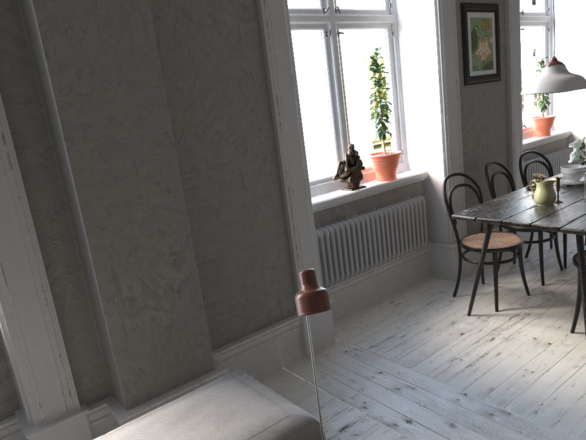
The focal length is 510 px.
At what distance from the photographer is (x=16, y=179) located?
2110mm

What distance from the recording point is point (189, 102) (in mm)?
2586

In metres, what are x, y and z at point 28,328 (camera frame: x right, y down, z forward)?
(-1.24, 0.47, 2.20)

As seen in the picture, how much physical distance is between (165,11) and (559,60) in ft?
15.2

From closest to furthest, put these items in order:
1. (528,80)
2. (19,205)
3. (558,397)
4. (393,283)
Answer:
(19,205) < (558,397) < (393,283) < (528,80)

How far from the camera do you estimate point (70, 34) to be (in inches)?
79.8

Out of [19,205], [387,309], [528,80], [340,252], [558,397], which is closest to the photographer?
[19,205]

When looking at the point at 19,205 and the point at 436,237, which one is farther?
the point at 436,237

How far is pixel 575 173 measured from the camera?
12.2 feet

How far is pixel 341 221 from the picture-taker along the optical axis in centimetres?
359

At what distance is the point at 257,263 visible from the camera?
296 cm

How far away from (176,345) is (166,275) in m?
0.36

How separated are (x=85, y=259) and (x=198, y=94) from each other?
0.99 m

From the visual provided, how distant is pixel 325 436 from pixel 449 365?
892 millimetres

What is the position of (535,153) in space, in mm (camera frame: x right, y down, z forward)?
(1943, -587, 4466)

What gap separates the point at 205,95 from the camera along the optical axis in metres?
2.64

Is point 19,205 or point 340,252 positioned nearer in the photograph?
point 19,205

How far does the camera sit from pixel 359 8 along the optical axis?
8.49 m

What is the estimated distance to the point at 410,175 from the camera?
4001 millimetres

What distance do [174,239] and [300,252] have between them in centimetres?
93

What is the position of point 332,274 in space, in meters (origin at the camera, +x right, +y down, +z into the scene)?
(0.12, 0.37, 3.49)

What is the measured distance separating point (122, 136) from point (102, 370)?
1134 mm

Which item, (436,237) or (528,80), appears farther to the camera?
(528,80)
